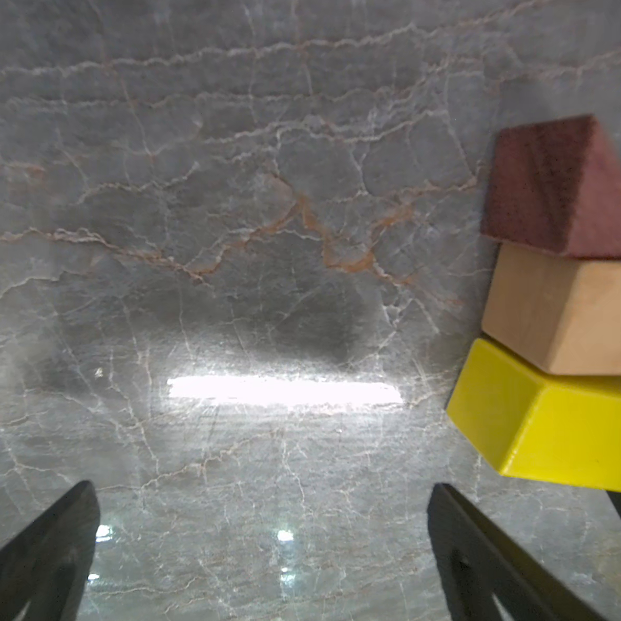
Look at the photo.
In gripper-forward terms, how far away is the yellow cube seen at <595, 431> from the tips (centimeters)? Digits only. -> 1.0
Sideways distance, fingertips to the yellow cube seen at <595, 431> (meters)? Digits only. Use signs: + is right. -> +0.093
